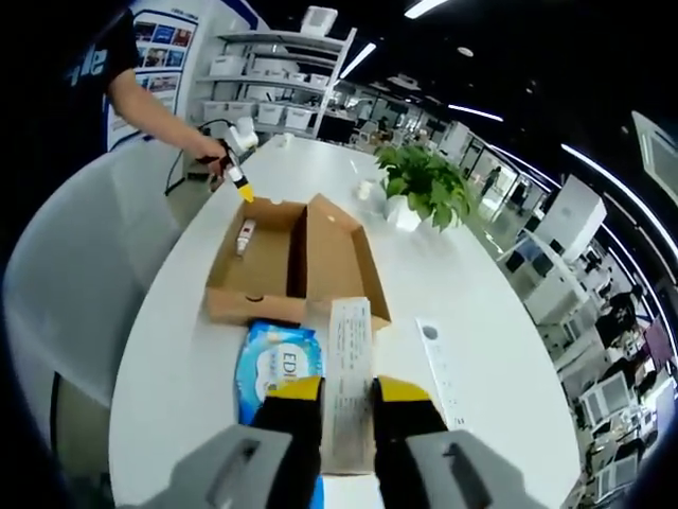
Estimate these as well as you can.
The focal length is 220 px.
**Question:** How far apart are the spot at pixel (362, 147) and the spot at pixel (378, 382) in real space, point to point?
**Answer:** 5568 mm

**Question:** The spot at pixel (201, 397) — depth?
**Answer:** 229 mm

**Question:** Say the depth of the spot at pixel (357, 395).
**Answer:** 101 mm

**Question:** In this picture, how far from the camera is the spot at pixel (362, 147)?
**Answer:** 4746 mm

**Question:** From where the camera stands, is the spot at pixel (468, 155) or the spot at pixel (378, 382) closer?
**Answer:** The spot at pixel (378, 382)

